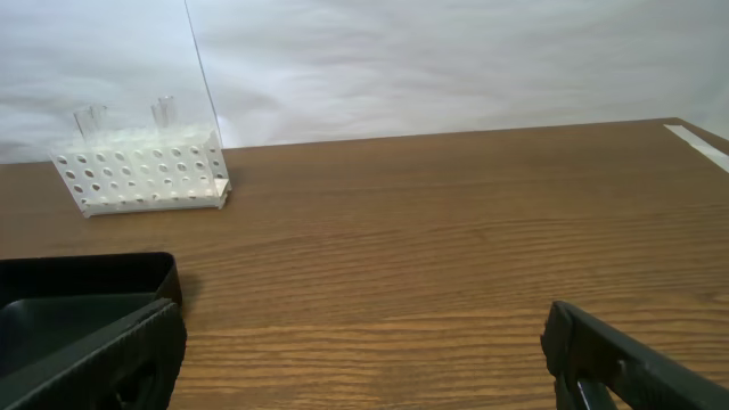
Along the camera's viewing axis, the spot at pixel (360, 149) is 60.0 centimeters out.
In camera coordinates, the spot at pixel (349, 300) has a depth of 33.5 centimeters.
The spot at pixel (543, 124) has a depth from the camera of 63.9 centimeters.
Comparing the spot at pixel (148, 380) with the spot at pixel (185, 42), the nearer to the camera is the spot at pixel (148, 380).
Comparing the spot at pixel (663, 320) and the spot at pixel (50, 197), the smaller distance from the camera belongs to the spot at pixel (663, 320).
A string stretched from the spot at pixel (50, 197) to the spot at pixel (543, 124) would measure 77.2 centimeters.
